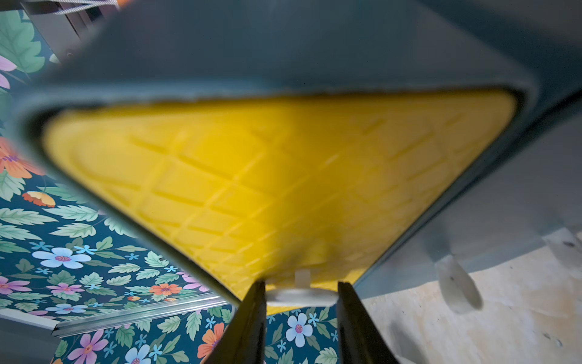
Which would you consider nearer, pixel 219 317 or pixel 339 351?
pixel 339 351

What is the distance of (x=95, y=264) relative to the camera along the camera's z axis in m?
0.491

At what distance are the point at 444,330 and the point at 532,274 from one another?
149mm

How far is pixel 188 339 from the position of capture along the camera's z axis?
0.668m

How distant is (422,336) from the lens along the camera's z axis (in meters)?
0.307

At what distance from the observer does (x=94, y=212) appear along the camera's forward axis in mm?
388

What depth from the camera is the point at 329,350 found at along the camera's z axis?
2.192 feet

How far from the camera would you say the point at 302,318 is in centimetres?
72.2

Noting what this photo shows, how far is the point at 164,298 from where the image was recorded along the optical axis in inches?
27.05

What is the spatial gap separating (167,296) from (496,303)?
2.768 ft

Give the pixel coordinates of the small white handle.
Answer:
[301, 297]

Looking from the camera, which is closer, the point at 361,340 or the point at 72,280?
the point at 361,340

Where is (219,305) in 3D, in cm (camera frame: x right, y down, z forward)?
(-29.1, 42.7, 72.7)

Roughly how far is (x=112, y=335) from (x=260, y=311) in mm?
955

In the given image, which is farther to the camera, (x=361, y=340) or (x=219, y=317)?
(x=219, y=317)

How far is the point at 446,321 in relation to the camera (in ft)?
0.847

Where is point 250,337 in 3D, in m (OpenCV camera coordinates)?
(-0.016, 0.048, 0.065)

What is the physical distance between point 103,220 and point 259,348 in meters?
0.508
